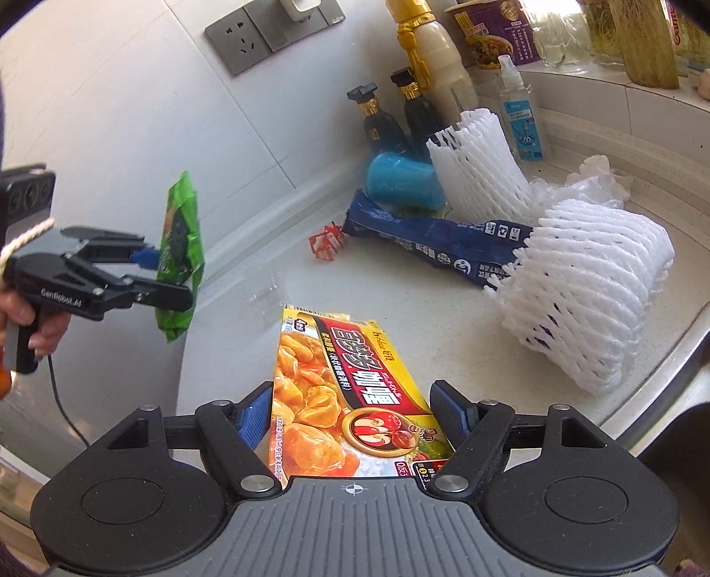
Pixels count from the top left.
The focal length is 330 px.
I need to know: is the yellow curry box at (337, 377) nearer the camera than the red candy wrapper at (329, 240) is?
[A] Yes
[B] No
A
how far point (615, 258) from the yellow curry box at (337, 377)
[A] 22.8 cm
[B] 15.3 cm
B
Which of these two is further from the camera: the dark blue wrapper at (435, 244), the blue cup at (400, 184)?
[A] the dark blue wrapper
[B] the blue cup
B
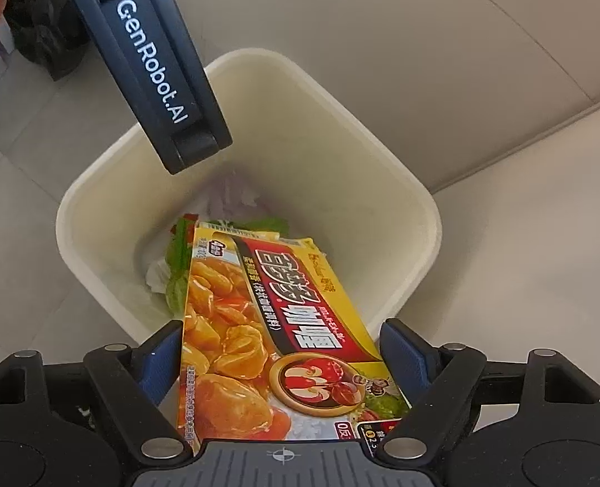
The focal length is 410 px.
I need to know: is point (528, 83) nearer the camera than the yellow curry box at (279, 332) is?
[A] No
[B] Yes
A
how far the yellow curry box at (279, 332) from point (515, 191)
[A] 29.6 cm
[B] 63.7 cm
[C] 13.7 cm
A
Which of these two is further from the camera: point (303, 4), point (567, 144)?
[A] point (567, 144)
[B] point (303, 4)
B
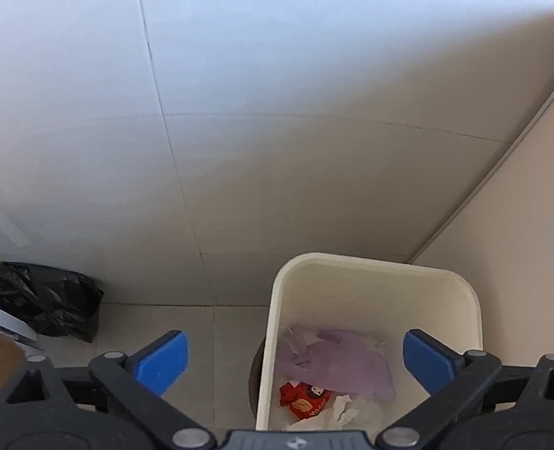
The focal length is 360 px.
I need to know: is the trash at (337, 369) nearer the camera than the cream bin at (375, 268) is?
[A] No
[B] Yes
A
how far the cream bin at (375, 268) from the trash at (337, 369)
[A] 40.1 cm
[B] 19.0 cm
B
Which of these two is further from the camera: point (538, 203), point (360, 397)?
[A] point (538, 203)
[B] point (360, 397)
B
